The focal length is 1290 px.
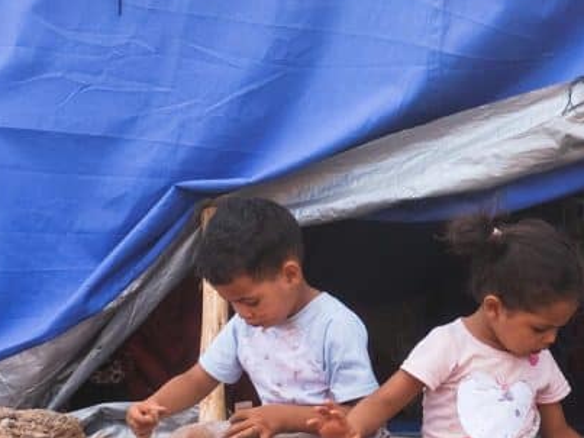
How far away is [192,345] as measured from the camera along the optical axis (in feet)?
13.6

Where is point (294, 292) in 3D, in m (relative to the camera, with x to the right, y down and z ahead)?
(0.01, 0.16, 2.89)

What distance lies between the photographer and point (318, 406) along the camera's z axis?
266 cm

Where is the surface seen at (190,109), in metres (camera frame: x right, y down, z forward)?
(-0.28, -0.30, 3.57)

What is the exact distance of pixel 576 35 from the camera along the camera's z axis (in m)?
3.07

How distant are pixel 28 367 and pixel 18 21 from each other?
1.00 m

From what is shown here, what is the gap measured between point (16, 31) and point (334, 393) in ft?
5.33

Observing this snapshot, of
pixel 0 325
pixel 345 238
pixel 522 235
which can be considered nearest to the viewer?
pixel 522 235

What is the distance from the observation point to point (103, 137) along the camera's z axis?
145 inches

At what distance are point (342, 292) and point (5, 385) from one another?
1291 millimetres

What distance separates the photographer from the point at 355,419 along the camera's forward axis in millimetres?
2572

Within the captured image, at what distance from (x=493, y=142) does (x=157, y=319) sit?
1.48 meters

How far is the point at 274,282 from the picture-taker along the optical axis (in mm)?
2825

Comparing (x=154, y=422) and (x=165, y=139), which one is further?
(x=165, y=139)

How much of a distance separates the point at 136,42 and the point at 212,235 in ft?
3.43

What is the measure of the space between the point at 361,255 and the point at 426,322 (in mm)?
478

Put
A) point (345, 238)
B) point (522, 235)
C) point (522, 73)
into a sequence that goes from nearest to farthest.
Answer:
point (522, 235), point (522, 73), point (345, 238)

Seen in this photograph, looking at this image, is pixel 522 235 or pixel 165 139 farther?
pixel 165 139

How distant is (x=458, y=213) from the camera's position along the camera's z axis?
3297 mm

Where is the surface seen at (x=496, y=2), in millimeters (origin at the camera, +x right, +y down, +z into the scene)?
(501, -532, 3121)

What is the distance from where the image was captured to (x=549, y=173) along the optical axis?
3121 millimetres

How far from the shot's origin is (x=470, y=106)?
321 centimetres

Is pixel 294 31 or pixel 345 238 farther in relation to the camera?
pixel 345 238
